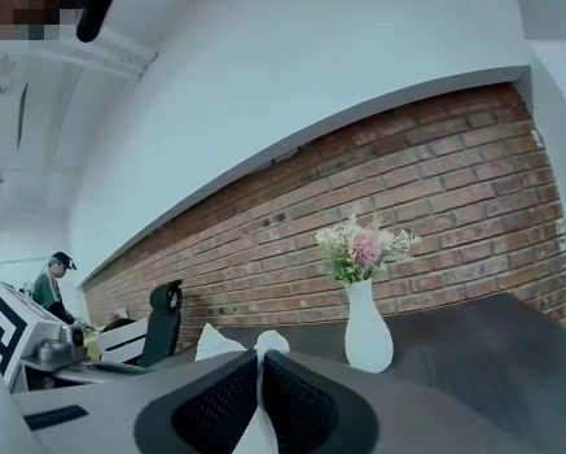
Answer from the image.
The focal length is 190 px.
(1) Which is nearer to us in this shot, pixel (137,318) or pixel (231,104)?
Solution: pixel (231,104)
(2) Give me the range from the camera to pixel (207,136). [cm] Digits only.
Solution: 81.3
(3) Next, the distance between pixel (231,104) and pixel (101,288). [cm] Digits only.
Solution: 278.9
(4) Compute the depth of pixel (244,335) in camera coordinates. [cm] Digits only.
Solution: 73.7
